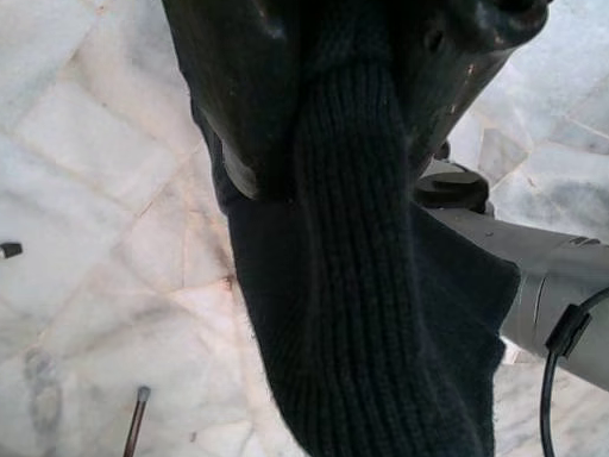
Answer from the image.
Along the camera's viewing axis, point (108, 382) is 1.035 m out.
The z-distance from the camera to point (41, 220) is 0.864 m.
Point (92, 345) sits 0.989 m from the camera.
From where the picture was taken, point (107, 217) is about 0.874 m away.
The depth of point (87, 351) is 0.994 m.
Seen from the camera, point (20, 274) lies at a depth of 0.901 m.
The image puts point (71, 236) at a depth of 0.881 m.
